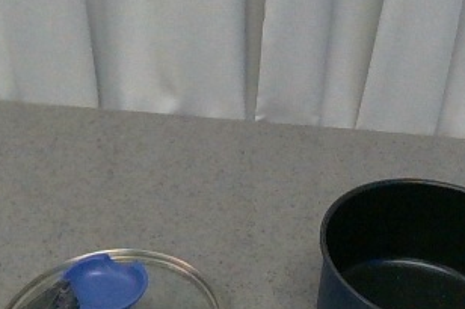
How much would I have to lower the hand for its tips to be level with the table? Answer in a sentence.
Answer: The fingertips are 274 mm off the table.
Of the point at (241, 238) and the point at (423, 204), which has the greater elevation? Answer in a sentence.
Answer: The one that's higher is the point at (423, 204).
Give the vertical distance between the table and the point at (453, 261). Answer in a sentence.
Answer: Measured up from the table, the point at (453, 261) is at 22 mm.
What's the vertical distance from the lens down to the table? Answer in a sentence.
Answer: The lens's height over the table is 345 mm.
